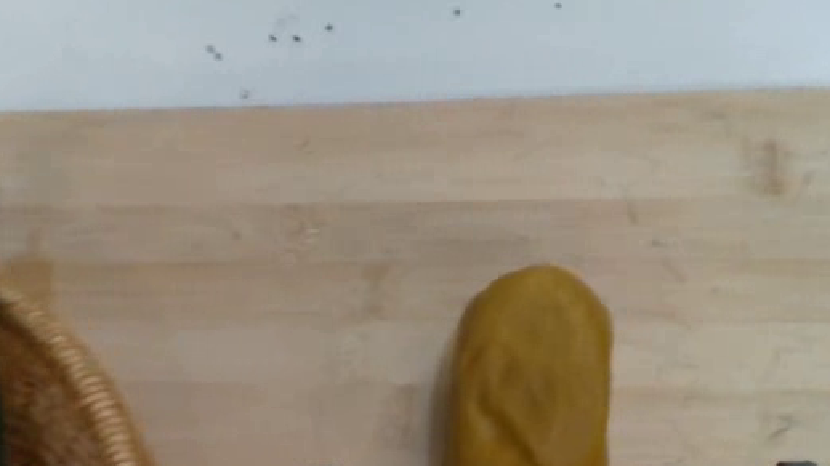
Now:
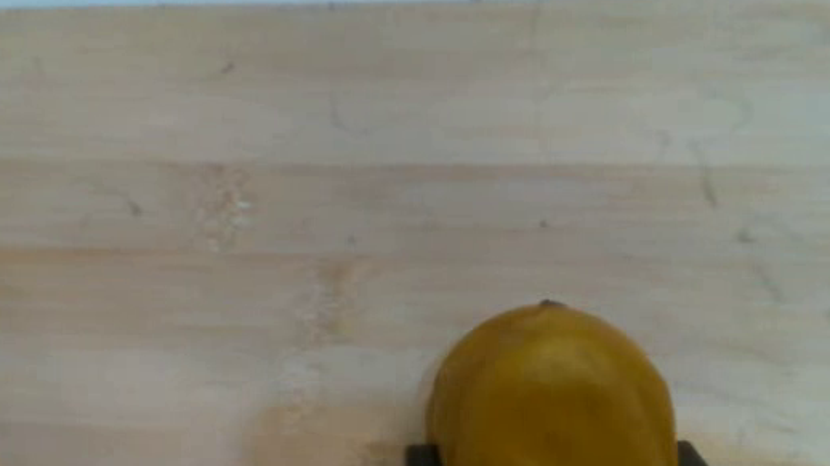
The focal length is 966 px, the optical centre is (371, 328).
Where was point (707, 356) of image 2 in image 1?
[634, 320]
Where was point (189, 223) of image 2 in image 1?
[274, 244]
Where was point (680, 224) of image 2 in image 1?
[613, 236]
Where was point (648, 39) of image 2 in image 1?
[587, 121]
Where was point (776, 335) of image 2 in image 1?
[680, 305]
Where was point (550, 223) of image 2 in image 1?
[525, 238]
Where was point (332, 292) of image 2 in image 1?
[374, 286]
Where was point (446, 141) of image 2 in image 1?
[452, 187]
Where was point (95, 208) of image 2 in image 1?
[208, 236]
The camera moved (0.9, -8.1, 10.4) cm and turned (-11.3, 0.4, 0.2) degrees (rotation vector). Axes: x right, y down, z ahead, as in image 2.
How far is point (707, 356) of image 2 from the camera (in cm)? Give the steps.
Match in image 1: (634, 320)
Lens distortion: small
Without the rotation = (634, 320) rotated by (11.3, -0.4, -0.2) degrees = (632, 126)
Parallax in y = 126 - 356 = -230 px
Pixels from centre = 126 - 328 = -202 px
Depth = (focal length * move down - pixels from centre * move ahead) / parallax = (966 * (-8.1) - (-202) * 10.4) / (-230) = (-7824.6 - (-2100.8)) / (-230) = -5723.8 / (-230) = 24.9 cm
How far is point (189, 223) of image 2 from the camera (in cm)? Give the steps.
Match in image 1: (274, 244)
Lens distortion: small
Without the rotation = (274, 244) rotated by (11.3, -0.4, -0.2) degrees = (263, 46)
Parallax in y = 46 - 223 = -177 px
Pixels from centre = 46 - 328 = -282 px
Depth = (focal length * move down - pixels from centre * move ahead) / parallax = (966 * (-8.1) - (-282) * 10.4) / (-177) = (-7824.6 - (-2932.8)) / (-177) = -4891.8 / (-177) = 27.6 cm
